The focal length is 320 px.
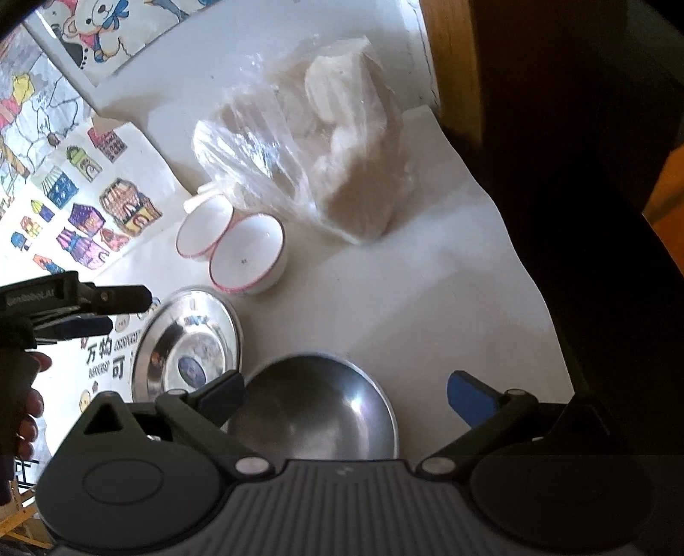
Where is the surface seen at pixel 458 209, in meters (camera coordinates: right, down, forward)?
(0.105, -0.063, 0.272)

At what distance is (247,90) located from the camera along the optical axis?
229 millimetres

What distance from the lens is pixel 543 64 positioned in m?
0.201

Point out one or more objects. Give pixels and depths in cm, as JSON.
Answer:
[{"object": "tabletop", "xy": [406, 282], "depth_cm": 25.9}, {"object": "steel plate", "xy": [188, 342], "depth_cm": 30.2}, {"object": "steel bowl", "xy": [314, 408], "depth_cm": 20.7}]

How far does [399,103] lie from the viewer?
361 millimetres

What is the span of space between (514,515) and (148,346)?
362mm

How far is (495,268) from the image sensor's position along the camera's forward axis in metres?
0.234

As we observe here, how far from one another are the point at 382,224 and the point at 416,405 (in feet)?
0.505

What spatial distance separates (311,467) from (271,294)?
0.845 ft

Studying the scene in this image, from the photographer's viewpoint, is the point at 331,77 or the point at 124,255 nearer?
the point at 331,77

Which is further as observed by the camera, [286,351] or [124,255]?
[124,255]

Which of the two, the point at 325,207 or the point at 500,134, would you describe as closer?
the point at 325,207

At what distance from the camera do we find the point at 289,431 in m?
0.206

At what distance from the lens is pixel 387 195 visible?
268 mm

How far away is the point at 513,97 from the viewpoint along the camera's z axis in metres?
0.231

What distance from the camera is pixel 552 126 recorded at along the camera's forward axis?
0.259 meters

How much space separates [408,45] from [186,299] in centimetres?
37.9

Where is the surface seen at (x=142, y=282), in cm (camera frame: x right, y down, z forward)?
(-28.9, 0.2, 39.7)
